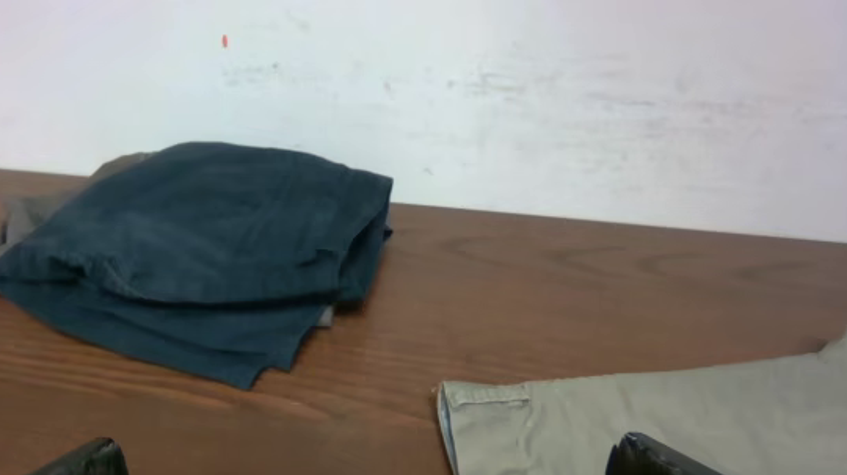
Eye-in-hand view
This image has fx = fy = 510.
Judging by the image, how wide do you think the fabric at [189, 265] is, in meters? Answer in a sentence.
The true width of the fabric at [189, 265] is 0.254 meters.

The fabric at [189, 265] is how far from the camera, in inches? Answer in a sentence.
Measured from the camera, the fabric at [189, 265] is 15.1 inches away.

